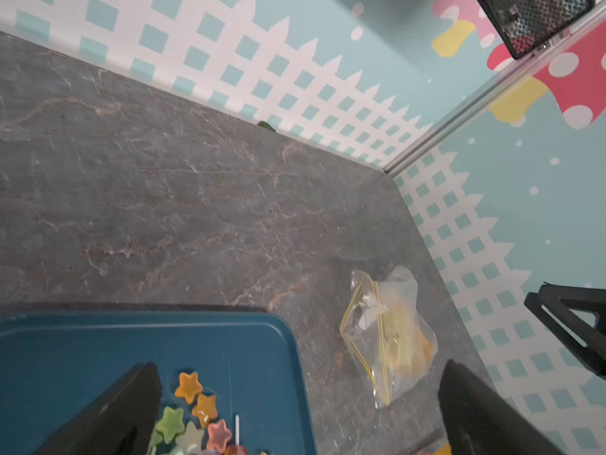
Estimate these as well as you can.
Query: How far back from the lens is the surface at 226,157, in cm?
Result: 42.9 centimetres
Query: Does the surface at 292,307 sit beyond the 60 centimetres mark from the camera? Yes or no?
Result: no
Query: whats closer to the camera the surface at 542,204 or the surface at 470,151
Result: the surface at 542,204
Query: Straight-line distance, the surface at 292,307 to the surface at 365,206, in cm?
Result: 32.7 centimetres
